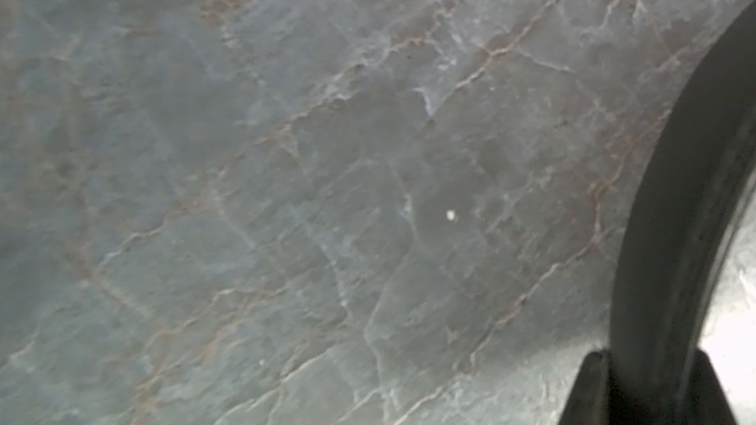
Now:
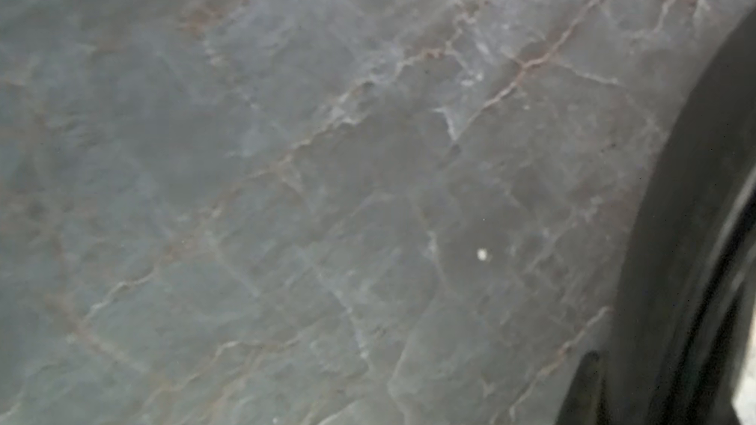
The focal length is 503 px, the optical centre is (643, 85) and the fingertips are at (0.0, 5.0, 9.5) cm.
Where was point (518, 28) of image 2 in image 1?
[487, 22]
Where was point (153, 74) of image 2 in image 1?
[176, 53]
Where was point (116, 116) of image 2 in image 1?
[142, 88]
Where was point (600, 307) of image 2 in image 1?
[552, 264]
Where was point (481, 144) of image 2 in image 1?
[453, 119]
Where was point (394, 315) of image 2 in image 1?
[372, 268]
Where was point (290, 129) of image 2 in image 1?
[290, 103]
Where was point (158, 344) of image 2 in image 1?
[162, 290]
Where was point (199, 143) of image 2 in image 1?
[211, 113]
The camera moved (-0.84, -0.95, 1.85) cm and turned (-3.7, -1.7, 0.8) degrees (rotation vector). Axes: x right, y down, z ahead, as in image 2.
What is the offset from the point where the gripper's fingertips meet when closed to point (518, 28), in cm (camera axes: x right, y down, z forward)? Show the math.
Match in image 1: (487, 22)
Lens distortion: small
Without the rotation = (487, 22) rotated by (3.7, 1.7, -0.8) degrees = (501, -9)
Shift in y = -9 - 28 = -37 px
Pixels from centre = -9 - 85 = -94 px
Depth = (focal length · move down - pixels from centre · move ahead) / shift = (503 · (-0.95) - (-94) · 1.85) / (-37) = (-477.85 - (-173.9)) / (-37) = -303.95 / (-37) = 8.2 cm
Right of the camera = (x - centre x) · depth / focal length = (518 - 643) · 8.2 / 503 = -2.0 cm
Down from the camera = (y - centre y) · depth / focal length = (28 - 85) · 8.2 / 503 = -0.9 cm
Offset = (right, down, depth) - fingertips = (-2.0, -0.9, 8.2) - (0.0, 5.0, 9.5) = (-2.0, -5.9, -1.3) cm
Between the fingers? no
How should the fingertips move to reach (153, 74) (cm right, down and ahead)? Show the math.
Match in image 1: (176, 53)
Lens distortion: small
Without the rotation = (176, 53) rotated by (3.7, 1.7, -0.8) degrees = (200, 28)
Shift in x = 200 - 153 = 47 px
Pixels from centre = 200 - 643 = -443 px
Depth = (focal length · move right - pixels from centre · move ahead) / shift = (503 · (-0.84) - (-443) · 1.85) / 47 = (-422.52 - (-819.55)) / 47 = 397.03 / 47 = 8.4 cm
Right of the camera = (x - centre x) · depth / focal length = (153 - 643) · 8.4 / 503 = -8.2 cm
Down from the camera = (y - centre y) · depth / focal length = (74 - 85) · 8.4 / 503 = -0.2 cm
Offset = (right, down, depth) - fingertips = (-8.2, -0.2, 8.4) - (0.0, 5.0, 9.5) = (-8.2, -5.2, -1.1) cm
Between the fingers? no
